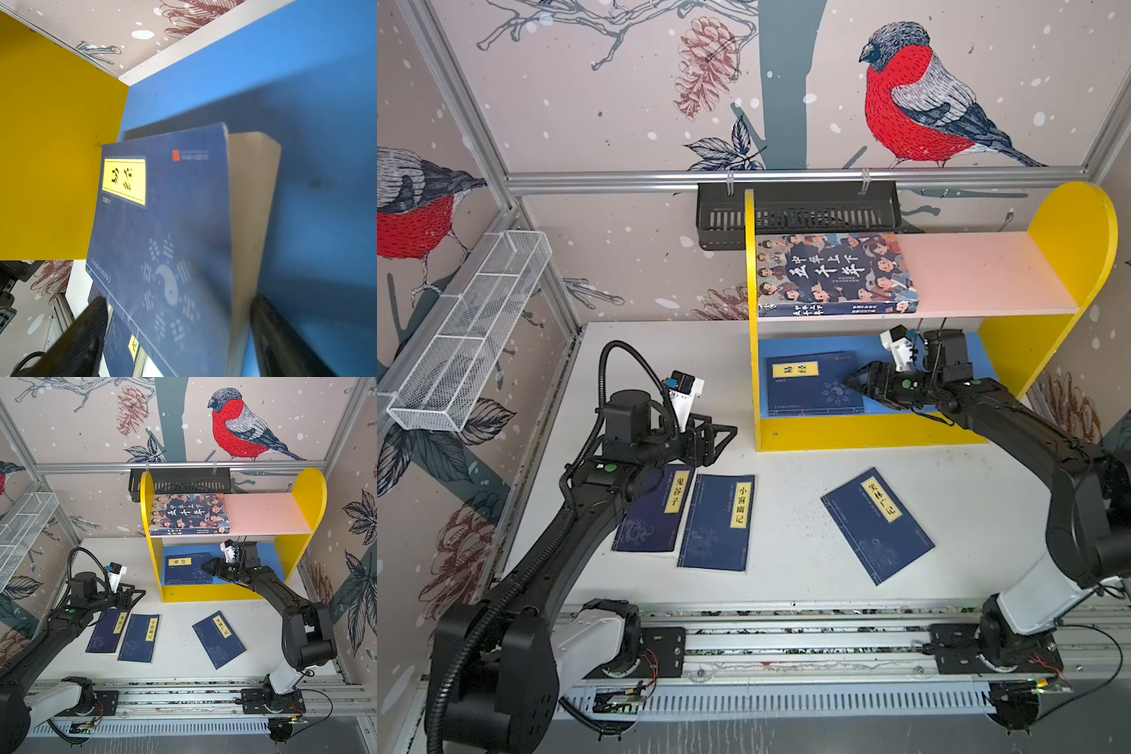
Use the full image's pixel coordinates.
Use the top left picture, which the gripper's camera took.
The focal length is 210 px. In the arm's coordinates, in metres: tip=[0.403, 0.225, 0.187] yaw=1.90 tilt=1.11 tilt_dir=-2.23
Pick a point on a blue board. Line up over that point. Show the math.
Blue board: pixel (368, 130)
Spot straight below the gripper: (187, 304)
Error right in the image ≈ 0.078 m
Error up in the image ≈ 0.059 m
Image right, in the arm's axes = (cos(yaw), sin(yaw)) = (cos(1.90), sin(1.90)) = (-0.323, 0.946)
Image up, in the arm's axes = (-sin(yaw), cos(yaw)) = (-0.946, -0.323)
Move = error right * image right + error up * image up = 0.078 * (-0.323, 0.946) + 0.059 * (-0.946, -0.323) = (-0.081, 0.055) m
Target = tip + move = (0.403, 0.225) + (-0.081, 0.055) = (0.322, 0.280) m
Length of the move = sqrt((-0.081)^2 + 0.055^2) = 0.098 m
Lined up to begin with (within 0.02 m)? 0.098 >= 0.02, so no
